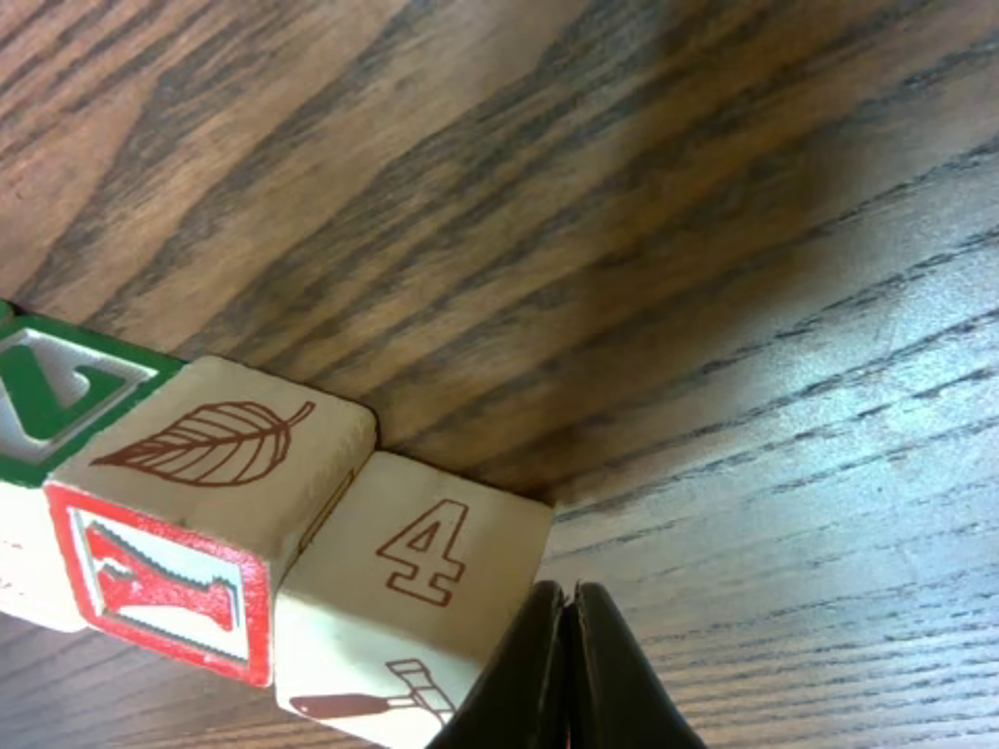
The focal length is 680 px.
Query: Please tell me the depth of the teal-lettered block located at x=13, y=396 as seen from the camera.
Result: 95mm
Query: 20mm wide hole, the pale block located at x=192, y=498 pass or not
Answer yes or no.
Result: No
